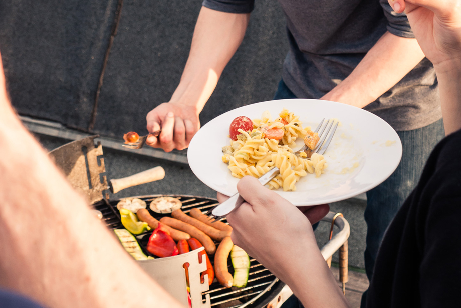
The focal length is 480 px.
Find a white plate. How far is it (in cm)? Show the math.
Pixel: (343, 155)
Endpoints: (189, 149), (401, 152)
Size in pixels = sqrt((401 - 189)^2 + (152 - 149)^2) = 212 px
Real size ≈ 26.7 cm
Depth = focal length * real size / size in pixels = 480 * 26.7 / 212 = 60.5 cm
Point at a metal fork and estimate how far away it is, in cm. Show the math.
Pixel: (275, 171)
Endpoints: (210, 219), (337, 126)
Size in pixels = sqrt((337 - 210)^2 + (219 - 126)^2) = 157 px
Real size ≈ 19.2 cm
Depth = focal length * real size / size in pixels = 480 * 19.2 / 157 = 58.7 cm
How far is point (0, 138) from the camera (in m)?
0.287
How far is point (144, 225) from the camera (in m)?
0.784
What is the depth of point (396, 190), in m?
0.750
